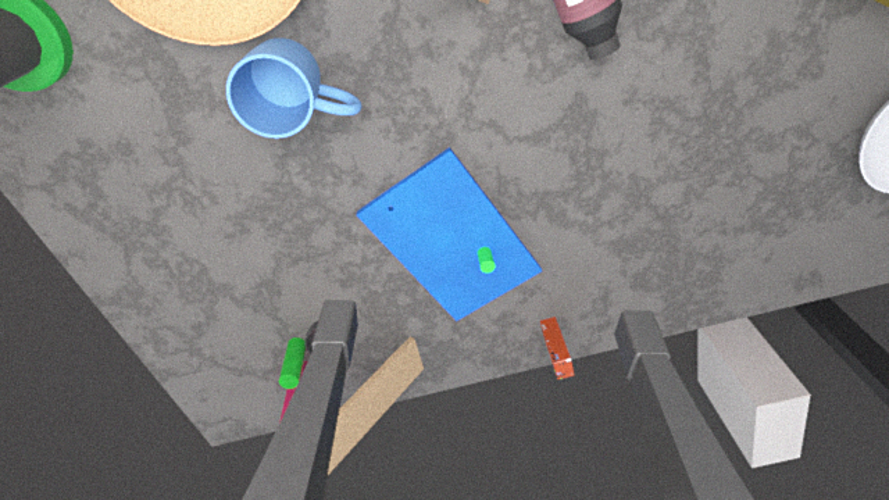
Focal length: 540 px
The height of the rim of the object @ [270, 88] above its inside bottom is 7.0 centimeters.
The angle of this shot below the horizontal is 56°.
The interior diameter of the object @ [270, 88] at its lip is 6.7 centimeters.
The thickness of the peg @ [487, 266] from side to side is 1.7 centimeters.
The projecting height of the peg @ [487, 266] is 3.0 centimeters.
